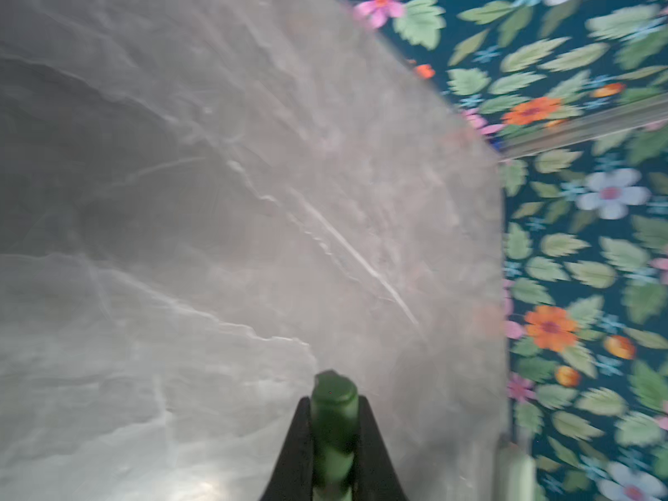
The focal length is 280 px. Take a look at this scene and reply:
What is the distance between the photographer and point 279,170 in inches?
8.11

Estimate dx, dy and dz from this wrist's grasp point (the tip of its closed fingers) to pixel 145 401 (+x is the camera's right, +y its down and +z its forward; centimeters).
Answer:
(-9.6, 2.0, 4.9)

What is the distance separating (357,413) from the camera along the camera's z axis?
0.261ft

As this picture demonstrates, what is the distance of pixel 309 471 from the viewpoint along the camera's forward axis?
61 mm

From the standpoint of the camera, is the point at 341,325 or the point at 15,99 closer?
the point at 15,99

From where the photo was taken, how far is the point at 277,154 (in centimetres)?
20.6

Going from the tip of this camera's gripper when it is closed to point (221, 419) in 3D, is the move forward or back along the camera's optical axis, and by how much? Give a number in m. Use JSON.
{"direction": "forward", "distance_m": 0.076}

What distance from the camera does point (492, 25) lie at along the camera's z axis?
33.5 cm

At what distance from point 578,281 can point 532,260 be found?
85 millimetres

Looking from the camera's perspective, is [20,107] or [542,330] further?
[542,330]

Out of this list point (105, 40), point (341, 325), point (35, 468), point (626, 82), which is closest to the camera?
point (35, 468)

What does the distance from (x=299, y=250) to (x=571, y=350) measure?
62.9 centimetres

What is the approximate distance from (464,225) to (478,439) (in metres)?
0.34

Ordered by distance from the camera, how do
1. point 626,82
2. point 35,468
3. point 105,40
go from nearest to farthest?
point 35,468 → point 105,40 → point 626,82

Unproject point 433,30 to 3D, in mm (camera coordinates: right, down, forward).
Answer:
(117, -243, 332)

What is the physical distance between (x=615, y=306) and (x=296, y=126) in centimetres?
64.5

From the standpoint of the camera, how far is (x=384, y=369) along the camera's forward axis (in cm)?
28.7

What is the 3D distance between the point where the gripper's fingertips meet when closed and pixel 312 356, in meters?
0.13

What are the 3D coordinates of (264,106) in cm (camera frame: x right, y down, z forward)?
(-4.9, -9.5, 20.0)

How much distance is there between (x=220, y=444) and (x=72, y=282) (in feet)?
0.38

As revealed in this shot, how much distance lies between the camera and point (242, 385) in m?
0.18

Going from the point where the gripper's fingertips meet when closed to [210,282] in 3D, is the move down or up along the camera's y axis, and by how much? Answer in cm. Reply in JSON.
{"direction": "up", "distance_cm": 3.4}

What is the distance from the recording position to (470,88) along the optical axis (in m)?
0.43

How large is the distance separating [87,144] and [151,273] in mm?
63

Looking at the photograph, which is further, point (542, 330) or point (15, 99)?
point (542, 330)

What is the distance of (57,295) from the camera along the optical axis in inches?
4.85

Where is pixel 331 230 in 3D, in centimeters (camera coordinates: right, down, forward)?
(-0.2, -1.6, 24.0)
